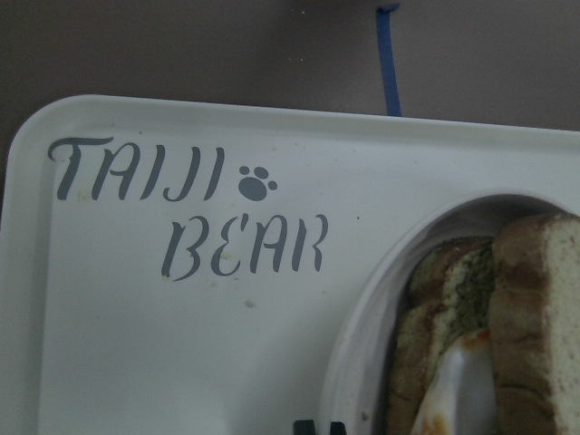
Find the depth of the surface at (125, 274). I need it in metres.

0.181 m.

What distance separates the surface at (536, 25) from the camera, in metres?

0.325 m.

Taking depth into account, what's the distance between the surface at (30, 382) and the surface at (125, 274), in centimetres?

5.4 cm.

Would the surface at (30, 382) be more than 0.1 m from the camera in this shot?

Yes.

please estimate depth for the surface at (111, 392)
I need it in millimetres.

172 mm.

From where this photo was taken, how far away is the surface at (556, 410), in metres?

0.139 m.

